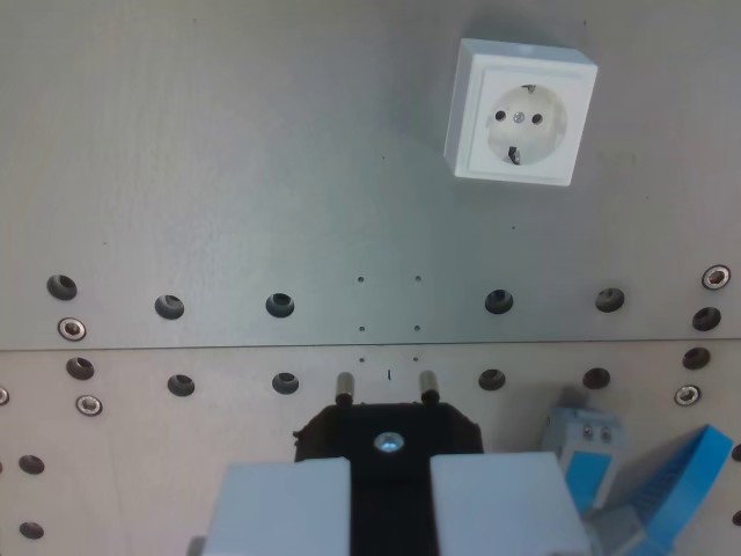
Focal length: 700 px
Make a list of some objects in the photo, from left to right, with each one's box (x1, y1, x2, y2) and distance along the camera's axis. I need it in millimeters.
white power socket: [445, 39, 597, 185], 358 mm
blue plastic part: [566, 452, 611, 514], 462 mm
blue plastic part: [629, 426, 733, 556], 494 mm

